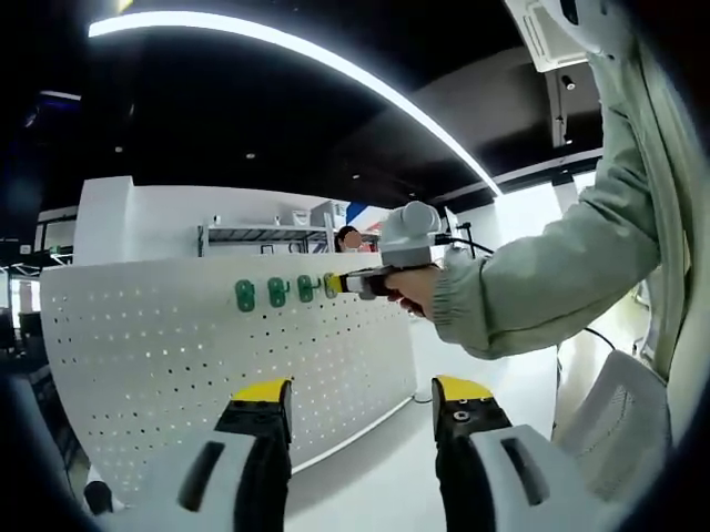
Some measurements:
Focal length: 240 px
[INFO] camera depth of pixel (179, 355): 21.7 centimeters
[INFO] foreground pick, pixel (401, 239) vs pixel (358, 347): pixel (401, 239)
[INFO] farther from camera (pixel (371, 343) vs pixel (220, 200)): pixel (220, 200)
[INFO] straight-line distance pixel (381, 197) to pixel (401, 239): 440.3 centimeters
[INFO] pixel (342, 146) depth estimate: 281.2 centimeters
